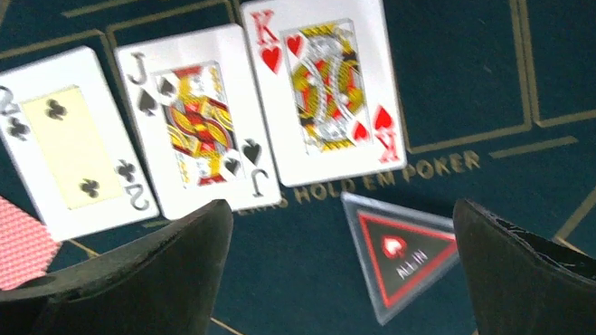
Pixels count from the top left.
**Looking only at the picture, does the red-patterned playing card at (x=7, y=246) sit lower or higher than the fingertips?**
lower

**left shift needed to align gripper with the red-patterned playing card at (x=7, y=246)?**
yes

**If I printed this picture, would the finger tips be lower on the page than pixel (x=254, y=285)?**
no

